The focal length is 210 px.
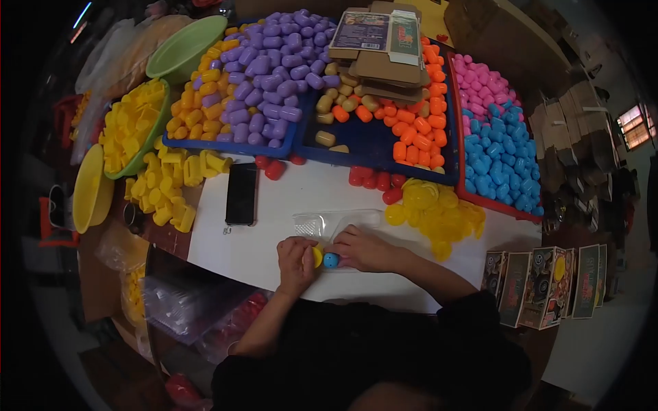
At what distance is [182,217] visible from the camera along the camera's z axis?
0.39 metres

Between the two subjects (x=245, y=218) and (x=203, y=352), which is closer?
(x=245, y=218)

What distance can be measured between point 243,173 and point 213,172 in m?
0.09

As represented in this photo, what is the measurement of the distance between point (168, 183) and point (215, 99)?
0.24m

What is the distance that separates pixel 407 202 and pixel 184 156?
56.4 cm

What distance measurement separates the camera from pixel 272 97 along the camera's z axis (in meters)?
0.39

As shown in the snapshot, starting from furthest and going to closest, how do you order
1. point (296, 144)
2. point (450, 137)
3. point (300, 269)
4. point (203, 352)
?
point (203, 352) → point (450, 137) → point (296, 144) → point (300, 269)

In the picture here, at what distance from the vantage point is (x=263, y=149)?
0.41 metres

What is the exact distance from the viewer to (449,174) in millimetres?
443

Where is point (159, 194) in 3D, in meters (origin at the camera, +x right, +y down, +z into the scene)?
(-0.456, -0.025, 0.373)

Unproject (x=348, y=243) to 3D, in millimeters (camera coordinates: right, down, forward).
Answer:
(9, 72, 387)

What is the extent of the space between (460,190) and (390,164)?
7.10 inches

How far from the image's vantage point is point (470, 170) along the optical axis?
17.19 inches

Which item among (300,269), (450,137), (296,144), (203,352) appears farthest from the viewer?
(203,352)

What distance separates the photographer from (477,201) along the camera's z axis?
442 millimetres

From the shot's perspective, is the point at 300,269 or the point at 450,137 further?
the point at 450,137

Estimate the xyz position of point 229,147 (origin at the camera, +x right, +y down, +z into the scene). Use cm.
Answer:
(-24.7, -12.3, 39.7)

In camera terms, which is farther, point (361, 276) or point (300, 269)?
point (361, 276)

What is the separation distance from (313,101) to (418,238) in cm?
39.6

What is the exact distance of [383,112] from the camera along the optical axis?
19.04 inches

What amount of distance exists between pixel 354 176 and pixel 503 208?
39.8 centimetres

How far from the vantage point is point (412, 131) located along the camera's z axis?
48.3 cm

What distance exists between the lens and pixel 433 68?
1.474 feet
